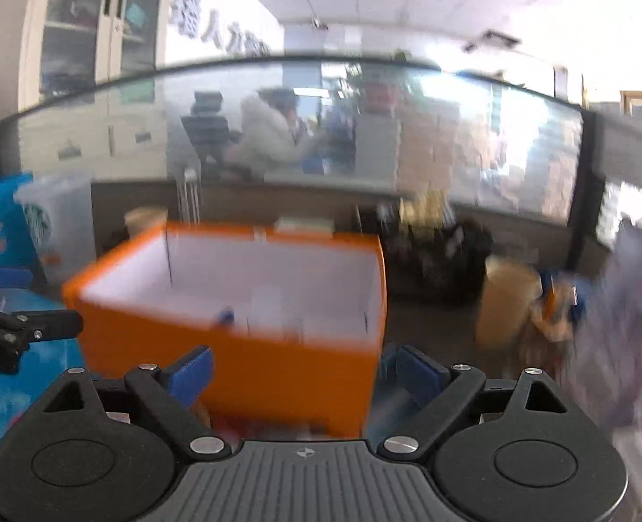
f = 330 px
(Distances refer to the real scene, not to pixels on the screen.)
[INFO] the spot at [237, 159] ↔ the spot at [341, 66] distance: 9.3 inches
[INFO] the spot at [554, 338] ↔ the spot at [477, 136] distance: 13.4 inches
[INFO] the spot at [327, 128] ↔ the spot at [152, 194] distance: 13.8 inches
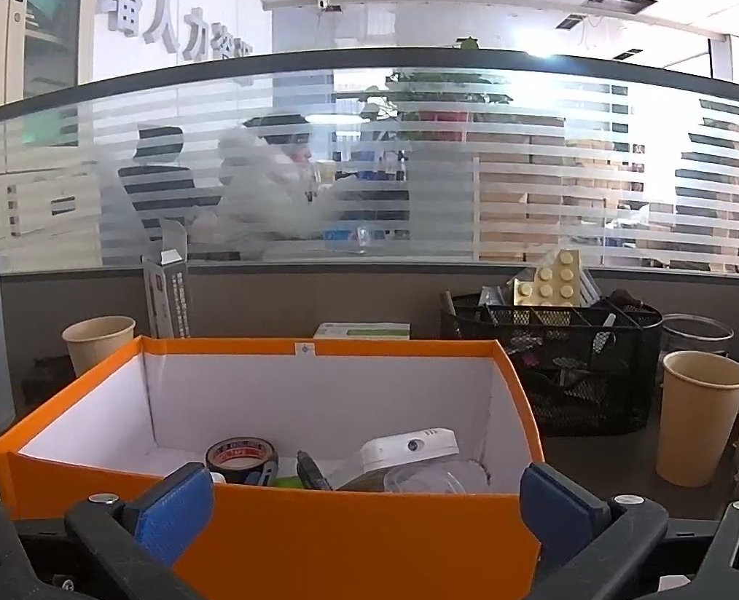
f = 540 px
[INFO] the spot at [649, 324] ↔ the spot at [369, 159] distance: 12.4 inches
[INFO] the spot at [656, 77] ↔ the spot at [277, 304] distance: 18.6 inches
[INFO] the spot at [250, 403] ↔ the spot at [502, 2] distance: 197.8 inches
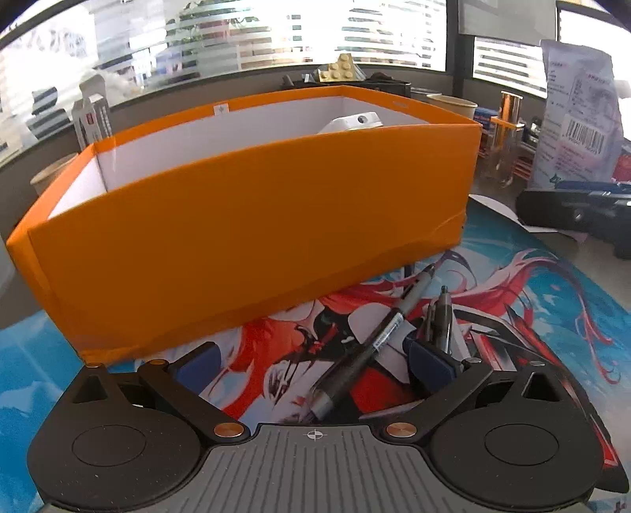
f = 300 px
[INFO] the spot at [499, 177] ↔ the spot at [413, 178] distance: 10.2 inches
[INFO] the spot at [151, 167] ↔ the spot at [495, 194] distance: 15.4 inches
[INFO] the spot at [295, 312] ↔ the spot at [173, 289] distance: 3.0 inches
